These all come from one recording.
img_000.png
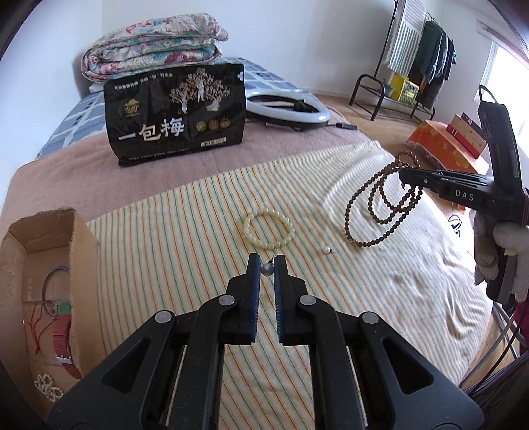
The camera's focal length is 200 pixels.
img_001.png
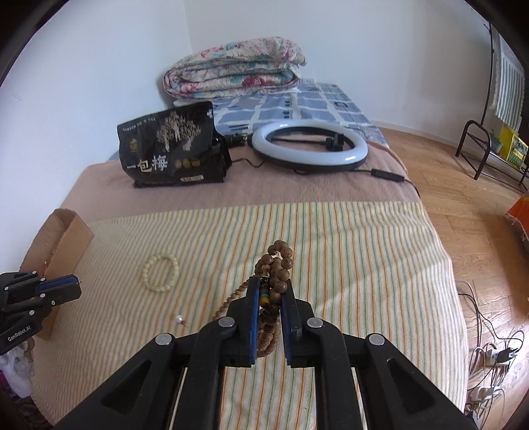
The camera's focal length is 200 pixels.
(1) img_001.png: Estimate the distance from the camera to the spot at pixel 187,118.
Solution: 0.29 metres.
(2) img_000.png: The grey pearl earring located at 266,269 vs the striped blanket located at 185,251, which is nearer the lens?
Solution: The grey pearl earring.
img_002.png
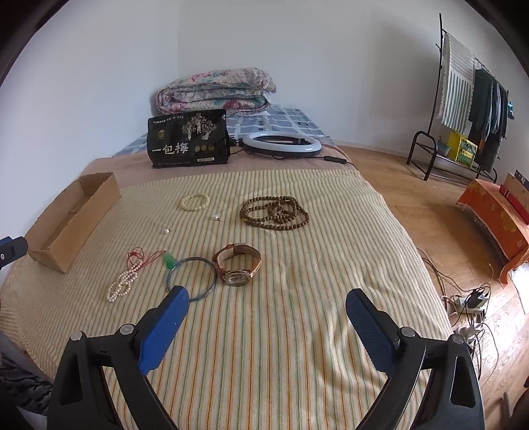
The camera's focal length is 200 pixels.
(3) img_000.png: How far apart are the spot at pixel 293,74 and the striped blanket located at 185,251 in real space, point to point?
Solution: 1.82 metres.
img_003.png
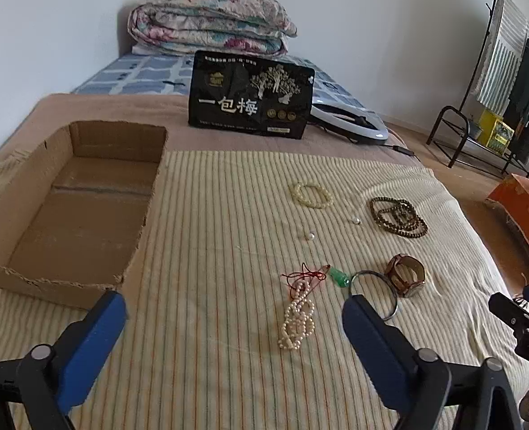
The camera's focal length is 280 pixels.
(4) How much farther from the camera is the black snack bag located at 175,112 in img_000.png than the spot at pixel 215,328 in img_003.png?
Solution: 0.04 metres.
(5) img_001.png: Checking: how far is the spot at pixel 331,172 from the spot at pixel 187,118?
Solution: 0.27 metres.
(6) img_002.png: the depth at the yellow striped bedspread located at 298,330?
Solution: 0.20 metres.
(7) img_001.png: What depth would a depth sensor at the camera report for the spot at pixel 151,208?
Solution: 0.33 metres.
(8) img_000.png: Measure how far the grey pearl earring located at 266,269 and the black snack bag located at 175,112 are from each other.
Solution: 0.28 metres.
